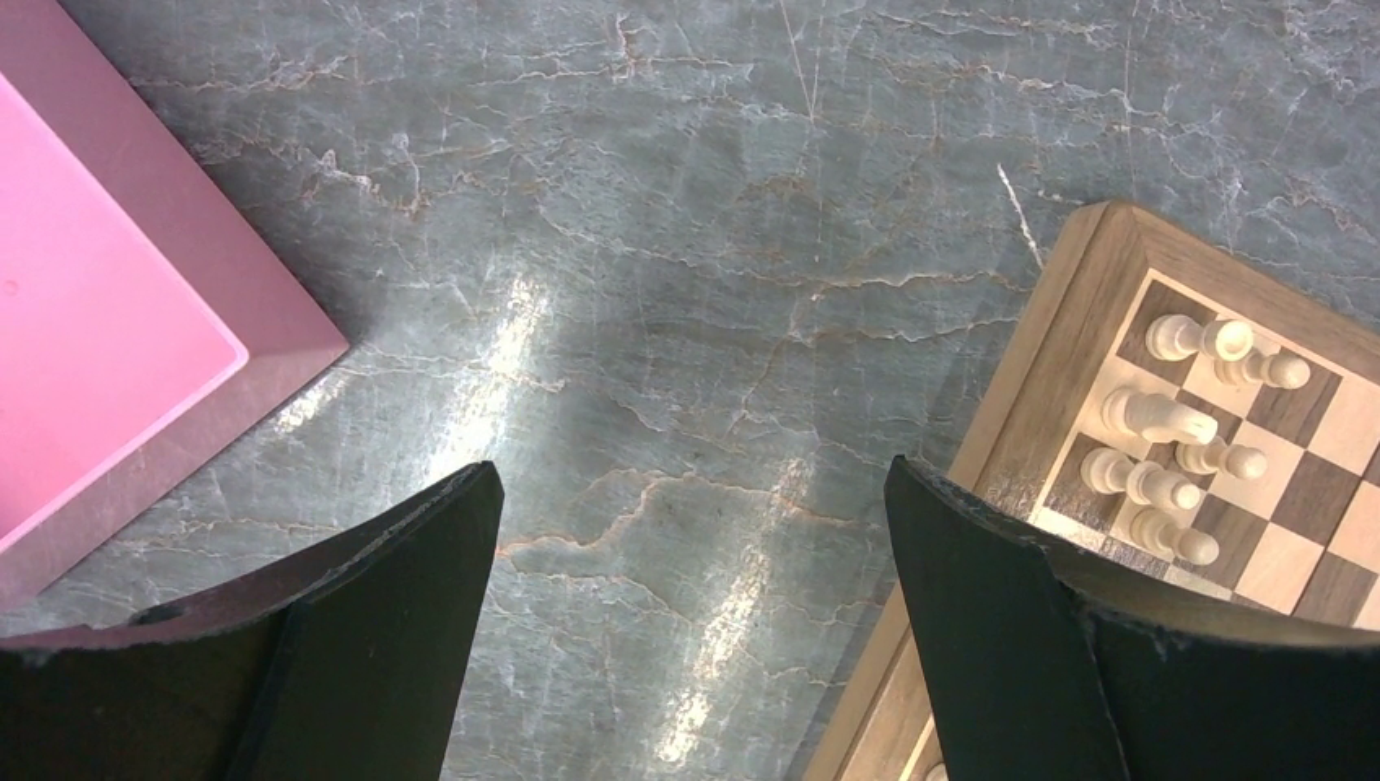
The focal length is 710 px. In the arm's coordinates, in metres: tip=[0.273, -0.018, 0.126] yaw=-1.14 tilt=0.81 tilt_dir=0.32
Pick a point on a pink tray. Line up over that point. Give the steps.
Pink tray: at (165, 332)
Going straight down, the gripper lands at: (658, 419)
Error right in the image ≈ -0.170 m
Error up in the image ≈ 0.032 m
Image right, in the arm's axes = (cos(yaw), sin(yaw)) = (cos(-1.14), sin(-1.14)) = (0.418, -0.909)
Image up, in the arm's axes = (-sin(yaw), cos(yaw)) = (0.909, 0.418)
Move = error right × image right + error up × image up = -0.170 × (0.418, -0.909) + 0.032 × (0.909, 0.418) = (-0.042, 0.168) m
New position = tip + move = (0.273, -0.018) + (-0.042, 0.168) = (0.231, 0.150) m
Length of the move = √((-0.042)² + 0.168²) = 0.173 m
Lined up already (within 0.02 m)? 0.173 ≥ 0.02, so no
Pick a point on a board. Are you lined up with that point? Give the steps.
Board: at (1133, 269)
Going straight down, the gripper lands at: (658, 419)
Error right in the image ≈ 0.170 m
Error up in the image ≈ 0.056 m
Image right, in the arm's axes = (cos(yaw), sin(yaw)) = (cos(-1.14), sin(-1.14)) = (0.418, -0.909)
Image up, in the arm's axes = (-sin(yaw), cos(yaw)) = (0.909, 0.418)
Move = error right × image right + error up × image up = 0.170 × (0.418, -0.909) + 0.056 × (0.909, 0.418) = (0.122, -0.131) m
New position = tip + move = (0.273, -0.018) + (0.122, -0.131) = (0.395, -0.149) m
Length of the move = √(0.122² + (-0.131)²) = 0.179 m
Lined up (within 0.02 m)? 0.179 ≥ 0.02, so no
